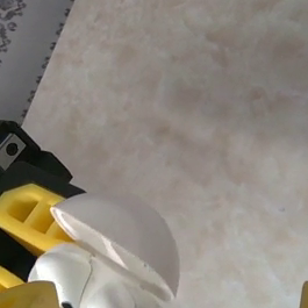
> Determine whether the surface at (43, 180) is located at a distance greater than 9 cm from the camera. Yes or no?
yes
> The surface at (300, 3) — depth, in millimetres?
approx. 412 mm
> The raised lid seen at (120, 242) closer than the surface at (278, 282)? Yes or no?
yes
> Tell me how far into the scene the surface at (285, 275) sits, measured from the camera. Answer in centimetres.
approx. 36.9 cm
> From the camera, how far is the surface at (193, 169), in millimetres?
approx. 455 mm
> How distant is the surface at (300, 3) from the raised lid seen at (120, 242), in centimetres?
approx. 36.3 cm
